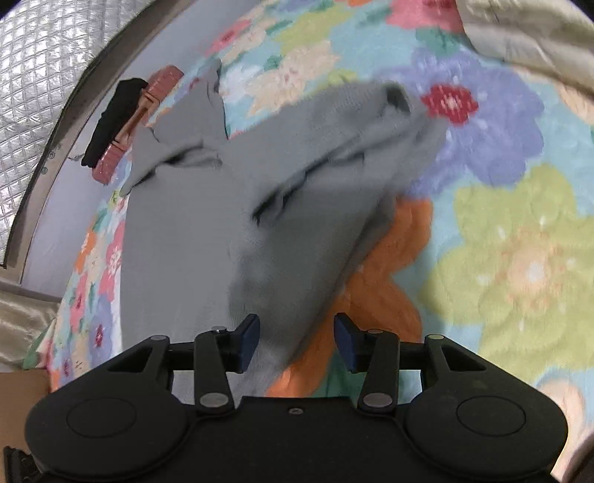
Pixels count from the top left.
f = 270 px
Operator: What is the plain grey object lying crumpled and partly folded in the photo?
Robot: It is a piece of grey cloth, possibly a garment.
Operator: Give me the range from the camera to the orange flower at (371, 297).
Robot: Estimated at 6.1 inches.
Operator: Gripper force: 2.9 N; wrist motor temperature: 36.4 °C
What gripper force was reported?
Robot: 2.9 N
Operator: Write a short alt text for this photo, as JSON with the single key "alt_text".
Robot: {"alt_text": "A black two-fingered gripper above a crumpled grey cloth on a colourful floral cover"}
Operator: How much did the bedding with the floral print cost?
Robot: Can't tell from the photo.
